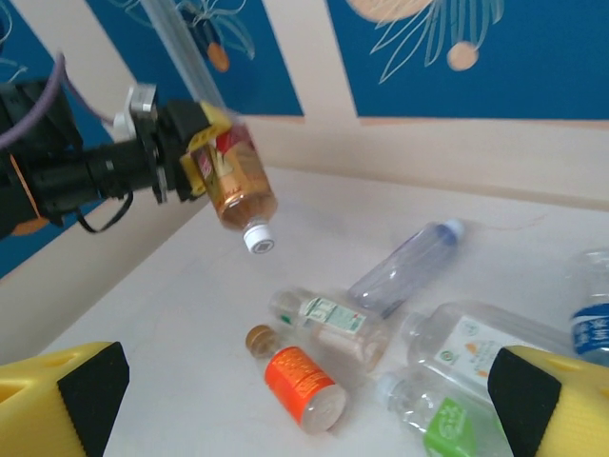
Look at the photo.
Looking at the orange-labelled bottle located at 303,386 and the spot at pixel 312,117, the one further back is the spot at pixel 312,117.
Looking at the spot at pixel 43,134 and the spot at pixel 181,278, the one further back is the spot at pixel 181,278.
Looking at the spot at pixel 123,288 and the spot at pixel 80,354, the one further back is the spot at pixel 123,288.
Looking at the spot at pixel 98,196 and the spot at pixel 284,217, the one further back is the spot at pixel 284,217.
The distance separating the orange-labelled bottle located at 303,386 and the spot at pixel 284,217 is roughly 389 millimeters.
